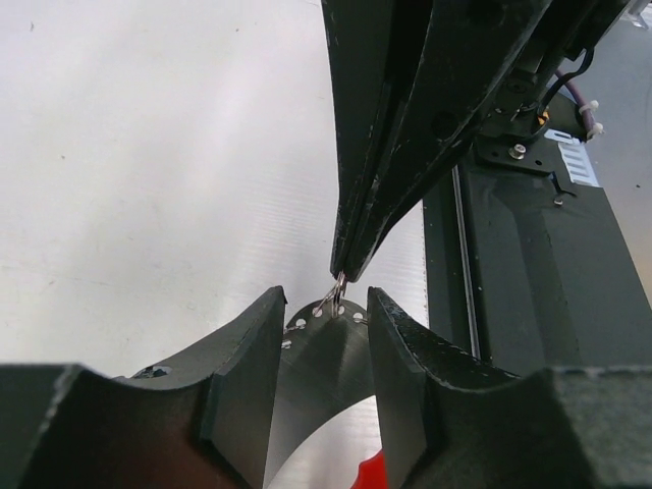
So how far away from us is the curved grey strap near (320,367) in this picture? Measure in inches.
6.6 inches
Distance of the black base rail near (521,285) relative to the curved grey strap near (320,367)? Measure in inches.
7.0 inches
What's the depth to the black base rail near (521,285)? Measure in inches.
10.9 inches
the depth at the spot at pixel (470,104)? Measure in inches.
4.1 inches
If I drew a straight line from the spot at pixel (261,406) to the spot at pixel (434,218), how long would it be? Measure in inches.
9.2 inches
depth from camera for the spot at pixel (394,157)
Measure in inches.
4.9 inches
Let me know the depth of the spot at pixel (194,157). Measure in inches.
11.5 inches
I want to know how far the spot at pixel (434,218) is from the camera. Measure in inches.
12.0 inches
